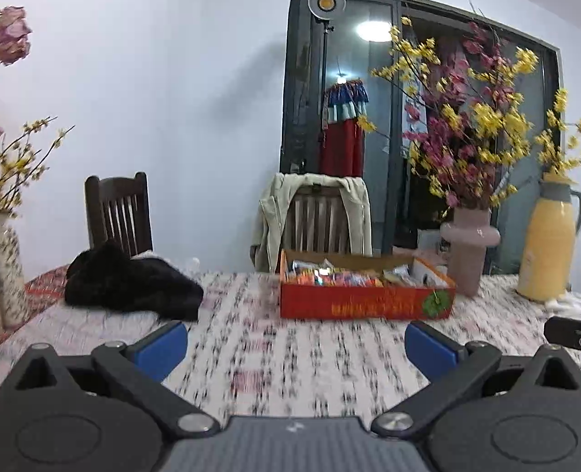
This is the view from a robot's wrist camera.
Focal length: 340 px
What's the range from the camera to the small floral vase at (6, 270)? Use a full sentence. The z-distance from the camera to the small floral vase at (6, 270) is 0.409 meters.
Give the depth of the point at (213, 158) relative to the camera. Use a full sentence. From the lens, the point at (213, 158) is about 1.973 meters away.
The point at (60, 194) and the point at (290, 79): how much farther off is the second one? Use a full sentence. The depth offset of the point at (290, 79) relative to the point at (60, 194) is 1.276 meters.
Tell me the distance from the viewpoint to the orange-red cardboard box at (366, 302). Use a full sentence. The orange-red cardboard box at (366, 302) has a depth from the camera of 0.574 meters.
